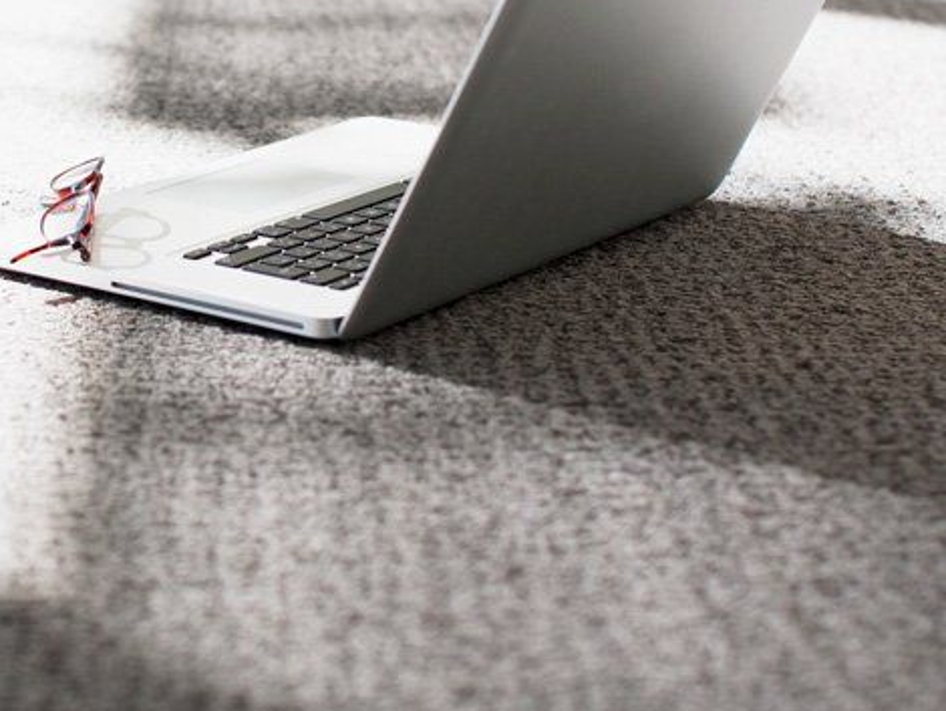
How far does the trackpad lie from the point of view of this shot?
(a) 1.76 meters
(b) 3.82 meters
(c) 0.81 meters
a
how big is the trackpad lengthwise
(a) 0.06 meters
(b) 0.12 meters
b
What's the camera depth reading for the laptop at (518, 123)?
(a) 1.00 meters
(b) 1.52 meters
b
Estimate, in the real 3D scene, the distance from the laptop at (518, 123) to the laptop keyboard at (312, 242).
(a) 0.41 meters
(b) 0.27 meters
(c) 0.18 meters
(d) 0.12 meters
c
